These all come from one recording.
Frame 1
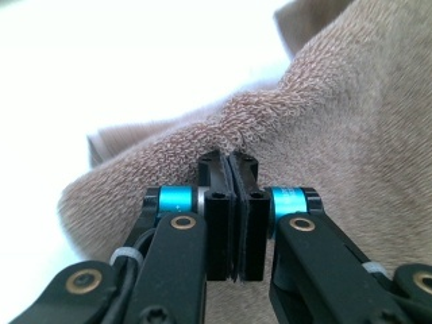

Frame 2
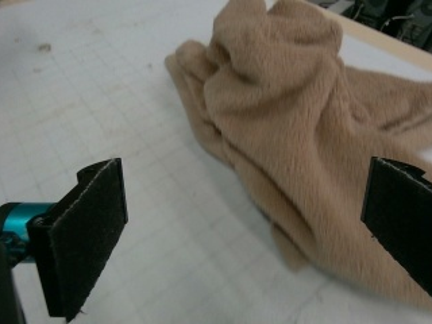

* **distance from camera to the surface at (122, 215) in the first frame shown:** 10.9 cm
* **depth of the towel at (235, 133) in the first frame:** 12.1 cm
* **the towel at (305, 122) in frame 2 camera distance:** 18.4 cm
